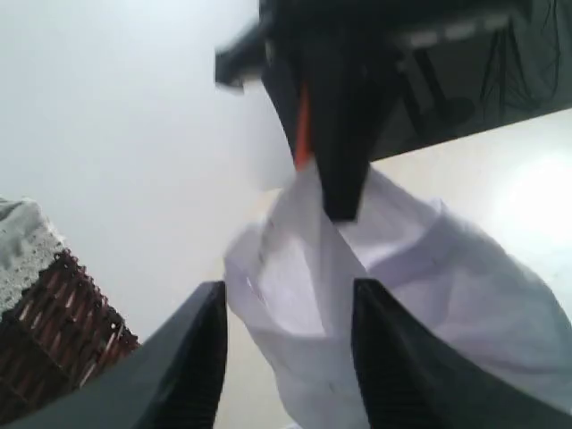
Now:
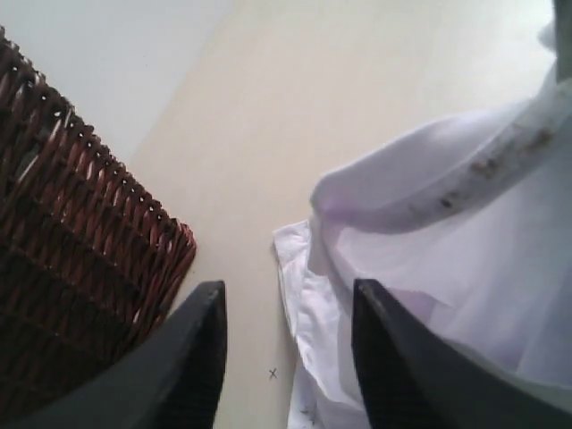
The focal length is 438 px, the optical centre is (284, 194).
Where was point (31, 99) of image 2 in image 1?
[97, 318]
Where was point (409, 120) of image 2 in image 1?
hidden
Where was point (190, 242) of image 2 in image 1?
out of view
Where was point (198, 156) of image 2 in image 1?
hidden
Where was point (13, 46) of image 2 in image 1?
[91, 280]
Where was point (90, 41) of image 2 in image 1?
[136, 253]
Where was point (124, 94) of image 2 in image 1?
[158, 294]
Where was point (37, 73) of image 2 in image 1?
[104, 298]
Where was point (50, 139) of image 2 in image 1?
[106, 350]
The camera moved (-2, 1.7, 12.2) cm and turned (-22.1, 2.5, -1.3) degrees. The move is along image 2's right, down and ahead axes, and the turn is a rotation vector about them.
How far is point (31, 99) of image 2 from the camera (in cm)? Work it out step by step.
In image 1: (97, 318)
Lens distortion: small
With the camera's turn undone = (97, 318) rotated by (22.1, -2.5, 1.3) degrees = (79, 142)
Parallax in x = 79 − 31 = 48 px
Pixels from centre = 79 − 284 = -205 px
Depth = (focal length × move right − pixels from centre × move ahead) ÷ parallax = (438 × (-2) − (-205) × 12.2) ÷ 48 = (-876 − (-2501)) ÷ 48 = 1625 ÷ 48 = 33.9 cm
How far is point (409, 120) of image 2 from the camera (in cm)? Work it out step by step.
In image 1: hidden, so can't triangulate
Estimated depth ≈ 47.7 cm
